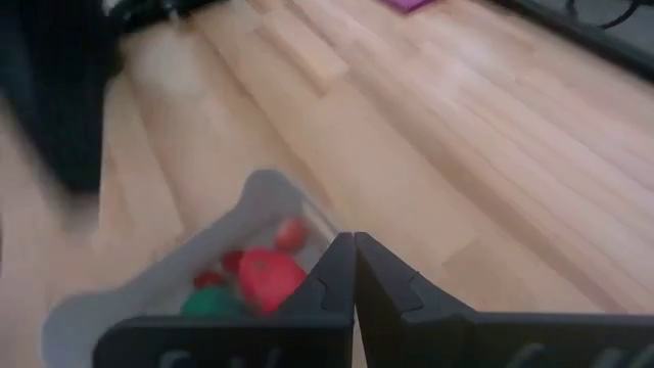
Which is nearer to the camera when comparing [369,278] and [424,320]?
[424,320]

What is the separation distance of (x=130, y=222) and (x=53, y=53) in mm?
269

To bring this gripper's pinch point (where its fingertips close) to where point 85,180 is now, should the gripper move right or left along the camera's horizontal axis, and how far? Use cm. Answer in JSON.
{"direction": "left", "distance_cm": 10.2}

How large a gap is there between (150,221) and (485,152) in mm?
361

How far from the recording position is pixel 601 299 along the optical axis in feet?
0.874

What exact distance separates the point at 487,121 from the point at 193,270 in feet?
1.126

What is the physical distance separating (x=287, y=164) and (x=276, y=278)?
14.8cm

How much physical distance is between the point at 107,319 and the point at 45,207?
20.9cm

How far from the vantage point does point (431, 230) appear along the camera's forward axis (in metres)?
0.311

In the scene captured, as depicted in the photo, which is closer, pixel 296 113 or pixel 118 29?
pixel 296 113

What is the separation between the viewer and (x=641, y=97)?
0.372 m

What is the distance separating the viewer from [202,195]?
356 millimetres

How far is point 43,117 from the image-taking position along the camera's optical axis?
4.46 inches

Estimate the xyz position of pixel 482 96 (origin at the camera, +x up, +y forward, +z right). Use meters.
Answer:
(0.106, 0.394, 0.190)

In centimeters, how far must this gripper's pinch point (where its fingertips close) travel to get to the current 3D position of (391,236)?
21.1

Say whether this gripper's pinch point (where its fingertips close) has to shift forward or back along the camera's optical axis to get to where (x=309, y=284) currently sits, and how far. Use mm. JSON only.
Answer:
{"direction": "back", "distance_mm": 40}

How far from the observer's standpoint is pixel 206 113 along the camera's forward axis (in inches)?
16.70

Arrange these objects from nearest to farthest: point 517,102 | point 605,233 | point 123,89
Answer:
point 605,233 < point 517,102 < point 123,89

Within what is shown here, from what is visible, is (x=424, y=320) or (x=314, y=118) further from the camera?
(x=314, y=118)

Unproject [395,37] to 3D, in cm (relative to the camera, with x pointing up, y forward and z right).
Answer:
(21.3, 47.5, 10.3)

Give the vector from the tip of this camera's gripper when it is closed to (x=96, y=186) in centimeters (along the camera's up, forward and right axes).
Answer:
(1.8, 2.1, -10.1)

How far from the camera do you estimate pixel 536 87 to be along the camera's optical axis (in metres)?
0.394

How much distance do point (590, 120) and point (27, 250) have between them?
2.023 feet

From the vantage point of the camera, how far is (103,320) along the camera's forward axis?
243 millimetres

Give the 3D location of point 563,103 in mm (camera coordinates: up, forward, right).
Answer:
(94, 378, 275)

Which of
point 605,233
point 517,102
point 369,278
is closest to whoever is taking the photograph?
point 369,278

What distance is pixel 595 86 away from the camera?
15.27 inches
